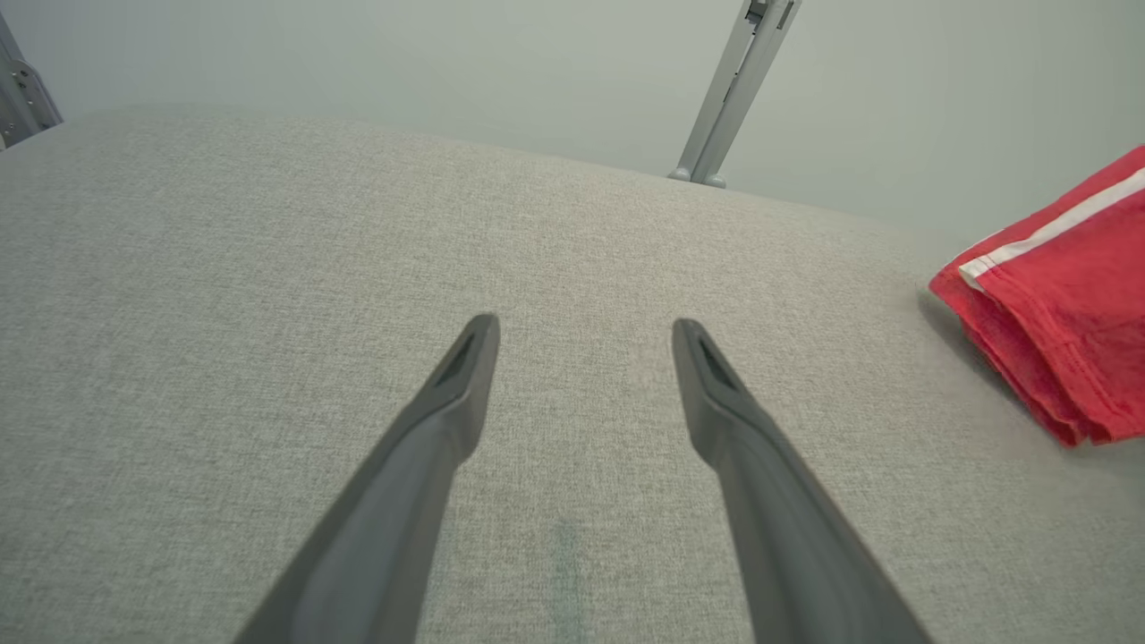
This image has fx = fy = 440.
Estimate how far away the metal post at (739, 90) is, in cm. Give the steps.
True size ≈ 6.9 cm
Edge pixels: (712, 79), (755, 97)
Size in pixels = √((755 − 712)² + (97 − 79)²) = 47 px
Depth = focal length × true size / size in pixels = 440 × 6.9 / 47 = 64.6 cm
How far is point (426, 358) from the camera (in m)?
0.20
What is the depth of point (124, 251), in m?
0.20
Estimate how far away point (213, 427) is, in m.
0.16
